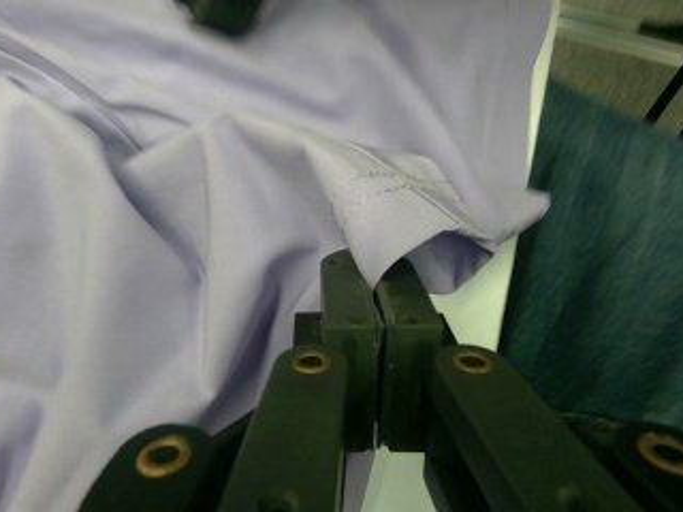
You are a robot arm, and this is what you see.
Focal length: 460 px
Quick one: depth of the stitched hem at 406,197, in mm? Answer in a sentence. The estimated depth of the stitched hem at 406,197 from the camera is 112 millimeters.
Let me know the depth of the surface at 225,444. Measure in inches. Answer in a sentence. Seen from the camera, the surface at 225,444 lies at a depth of 2.4 inches.
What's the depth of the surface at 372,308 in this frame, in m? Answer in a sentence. The surface at 372,308 sits 0.087 meters from the camera.
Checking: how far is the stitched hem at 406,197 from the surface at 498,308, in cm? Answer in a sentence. The stitched hem at 406,197 and the surface at 498,308 are 8.2 centimeters apart.
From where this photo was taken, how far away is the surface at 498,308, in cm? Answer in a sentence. Measured from the camera, the surface at 498,308 is 17.3 centimeters away.
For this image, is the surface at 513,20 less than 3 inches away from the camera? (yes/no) No.
